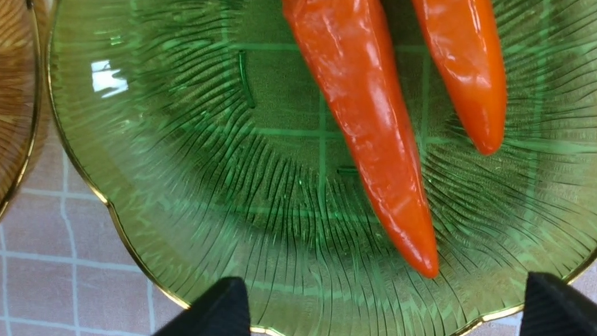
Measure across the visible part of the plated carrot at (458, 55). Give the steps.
Physical size ≈ 2.5 cm
Opposite edges: (434, 63), (500, 43)
Size in the image = √((500 - 434)² + (63 - 43)²) = 69 px
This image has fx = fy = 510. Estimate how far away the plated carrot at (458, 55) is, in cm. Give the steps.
Distance = focal length · physical size / size in the image = 510 · 2.5 / 69 = 18.5 cm
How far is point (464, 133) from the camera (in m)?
0.23
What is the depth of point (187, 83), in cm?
24.9
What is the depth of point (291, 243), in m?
0.26
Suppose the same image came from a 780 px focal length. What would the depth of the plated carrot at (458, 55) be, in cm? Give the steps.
Distance = focal length · physical size / size in the image = 780 · 2.5 / 69 = 28.3 cm
